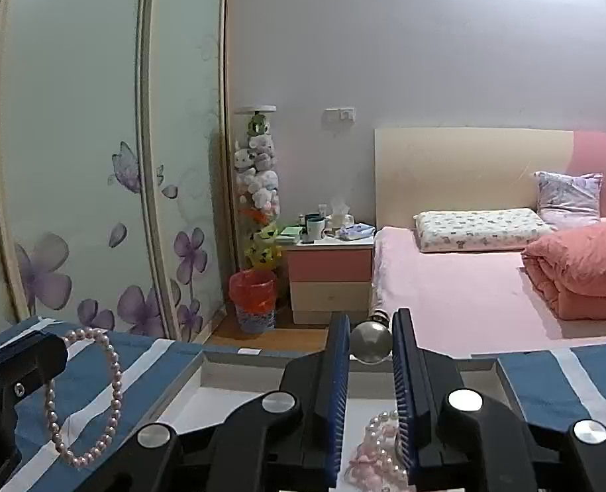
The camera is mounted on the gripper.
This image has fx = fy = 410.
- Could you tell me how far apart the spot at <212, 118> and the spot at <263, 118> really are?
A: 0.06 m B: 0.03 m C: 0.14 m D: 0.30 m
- D
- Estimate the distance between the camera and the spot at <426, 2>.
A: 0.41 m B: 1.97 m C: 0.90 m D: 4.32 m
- B
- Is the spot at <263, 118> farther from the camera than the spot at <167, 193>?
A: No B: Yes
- B
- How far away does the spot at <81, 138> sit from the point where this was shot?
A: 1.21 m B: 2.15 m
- A
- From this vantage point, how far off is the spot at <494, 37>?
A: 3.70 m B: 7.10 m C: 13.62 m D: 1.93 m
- D
